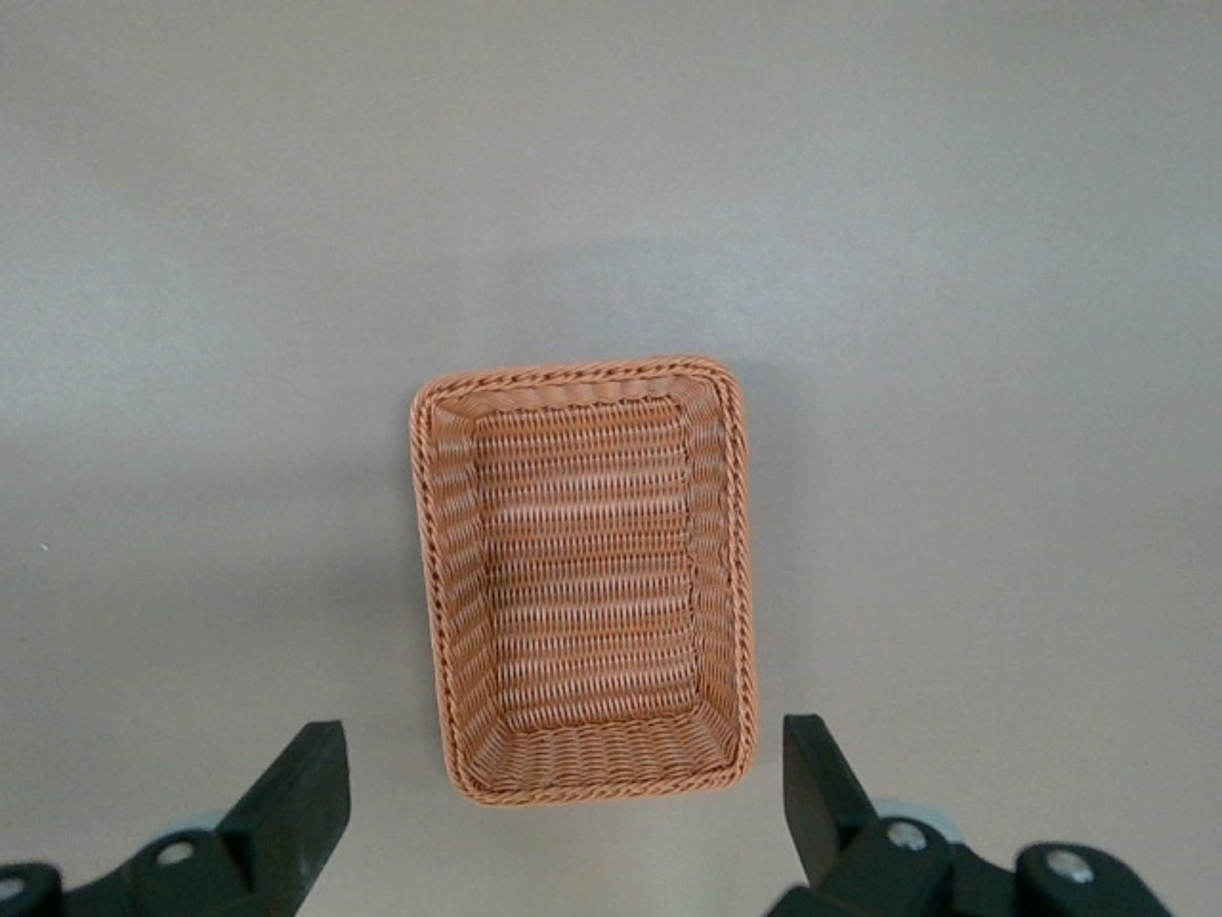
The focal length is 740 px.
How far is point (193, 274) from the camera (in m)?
0.583
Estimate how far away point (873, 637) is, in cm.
62.8
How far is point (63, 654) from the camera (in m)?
0.624
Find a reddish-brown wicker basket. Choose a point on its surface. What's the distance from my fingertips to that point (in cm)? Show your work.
Where the fingertips would meet: pixel (567, 730), depth ≈ 16.4 cm
Reddish-brown wicker basket: pixel (583, 488), depth ≈ 60.5 cm
Forward = object depth - fingertip depth = 60.5 - 16.4 = 44.1 cm
Right of the fingertips ≈ -1.6 cm
Down from the fingertips ≈ -3.8 cm
Straight-line distance = √(forward² + right² + down²) = √(44.1² + (-1.6)² + (-3.8)²) = 44.3 cm
